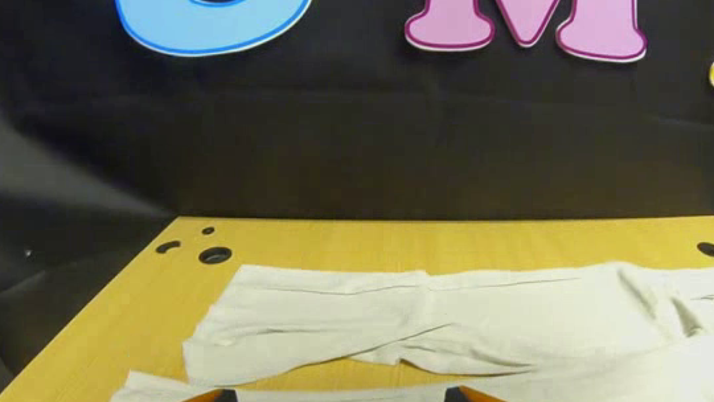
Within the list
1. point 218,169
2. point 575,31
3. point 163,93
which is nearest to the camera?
point 575,31

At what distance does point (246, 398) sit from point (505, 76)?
522 mm

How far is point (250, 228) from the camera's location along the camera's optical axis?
748 mm

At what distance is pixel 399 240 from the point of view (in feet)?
2.224

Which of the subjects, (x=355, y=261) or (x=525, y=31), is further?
(x=355, y=261)

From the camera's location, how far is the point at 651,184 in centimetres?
57.0

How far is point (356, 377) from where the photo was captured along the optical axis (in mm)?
385

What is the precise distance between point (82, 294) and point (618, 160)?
3.316ft

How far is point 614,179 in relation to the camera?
0.574m

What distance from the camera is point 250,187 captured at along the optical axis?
67.7cm

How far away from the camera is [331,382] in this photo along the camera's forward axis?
0.379 meters

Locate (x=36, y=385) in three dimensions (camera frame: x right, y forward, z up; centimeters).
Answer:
(-36.7, 33.8, -24.1)

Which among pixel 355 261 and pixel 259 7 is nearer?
pixel 259 7

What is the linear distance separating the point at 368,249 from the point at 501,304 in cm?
24.6

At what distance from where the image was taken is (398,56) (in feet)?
1.671

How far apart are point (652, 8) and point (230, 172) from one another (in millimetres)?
684

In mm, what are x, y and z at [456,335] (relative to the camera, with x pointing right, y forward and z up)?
(109, 428, -164)

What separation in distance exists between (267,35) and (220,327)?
1.370 feet

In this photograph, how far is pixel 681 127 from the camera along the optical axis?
493 mm

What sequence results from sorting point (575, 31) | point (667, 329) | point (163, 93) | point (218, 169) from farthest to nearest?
point (218, 169) > point (163, 93) > point (575, 31) > point (667, 329)

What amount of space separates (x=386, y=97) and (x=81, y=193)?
1.917ft

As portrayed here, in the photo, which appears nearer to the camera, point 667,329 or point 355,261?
point 667,329

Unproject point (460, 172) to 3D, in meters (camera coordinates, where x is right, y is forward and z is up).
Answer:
(0.154, 0.613, 0.048)
